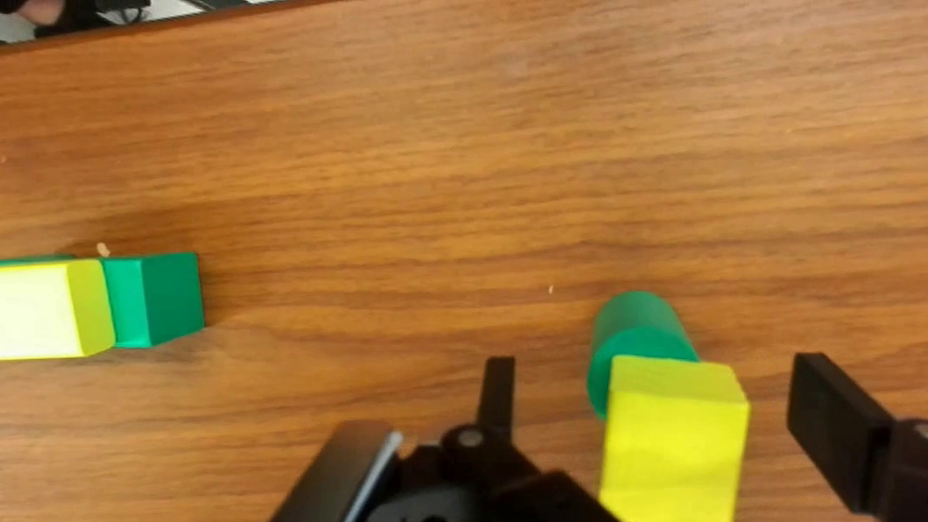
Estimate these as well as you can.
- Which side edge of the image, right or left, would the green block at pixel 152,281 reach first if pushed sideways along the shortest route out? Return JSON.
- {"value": "left"}
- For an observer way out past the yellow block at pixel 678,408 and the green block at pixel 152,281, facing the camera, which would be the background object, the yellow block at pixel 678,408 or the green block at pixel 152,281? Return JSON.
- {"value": "the yellow block"}
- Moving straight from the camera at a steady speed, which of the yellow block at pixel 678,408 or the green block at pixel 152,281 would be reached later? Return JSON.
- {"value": "the green block"}
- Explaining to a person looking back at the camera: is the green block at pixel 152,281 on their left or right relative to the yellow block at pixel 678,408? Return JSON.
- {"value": "right"}
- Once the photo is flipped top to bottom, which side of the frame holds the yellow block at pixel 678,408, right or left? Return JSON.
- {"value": "right"}
